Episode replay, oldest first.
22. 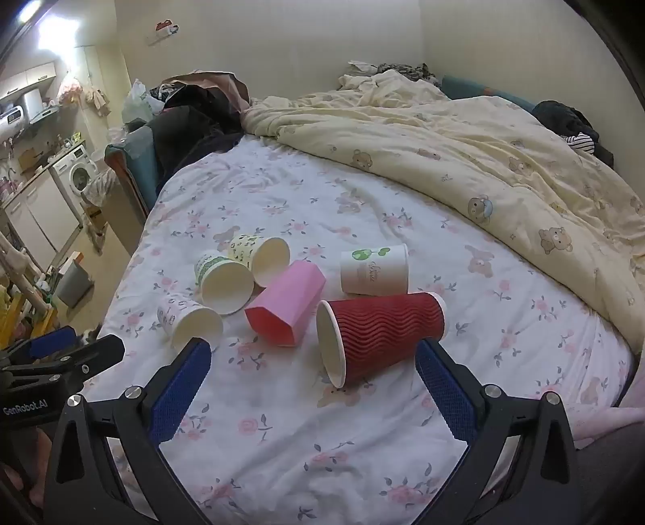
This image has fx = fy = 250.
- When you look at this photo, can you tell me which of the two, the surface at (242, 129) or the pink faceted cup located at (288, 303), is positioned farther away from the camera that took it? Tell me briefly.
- The surface at (242, 129), by depth.
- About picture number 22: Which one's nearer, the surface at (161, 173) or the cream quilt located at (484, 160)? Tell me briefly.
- The cream quilt located at (484, 160) sits closer.
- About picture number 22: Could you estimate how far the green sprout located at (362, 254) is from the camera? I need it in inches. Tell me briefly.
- Approximately 11.7 in.
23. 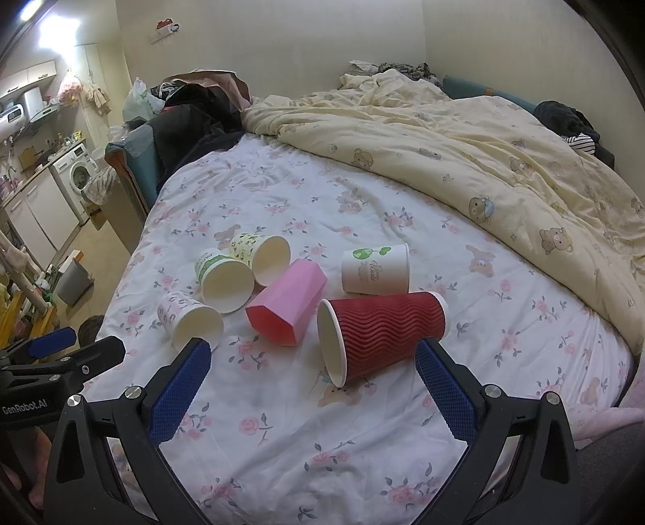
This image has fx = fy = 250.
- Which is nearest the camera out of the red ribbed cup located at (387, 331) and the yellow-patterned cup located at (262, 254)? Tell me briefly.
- The red ribbed cup is in front.
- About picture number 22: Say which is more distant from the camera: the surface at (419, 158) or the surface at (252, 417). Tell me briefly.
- Farther: the surface at (419, 158)
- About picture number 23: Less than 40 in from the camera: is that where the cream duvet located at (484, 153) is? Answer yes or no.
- yes
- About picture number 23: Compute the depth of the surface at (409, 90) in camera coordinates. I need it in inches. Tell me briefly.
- About 35.4 in.
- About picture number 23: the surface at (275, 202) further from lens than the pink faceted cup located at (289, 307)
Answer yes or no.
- yes
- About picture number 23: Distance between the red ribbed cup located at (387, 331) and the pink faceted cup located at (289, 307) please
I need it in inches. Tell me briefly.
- It comes to 4.1 in.
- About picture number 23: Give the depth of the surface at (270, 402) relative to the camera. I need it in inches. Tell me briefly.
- The depth is 9.2 in.
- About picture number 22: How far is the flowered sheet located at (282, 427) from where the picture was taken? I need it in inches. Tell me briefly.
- Approximately 8.3 in.
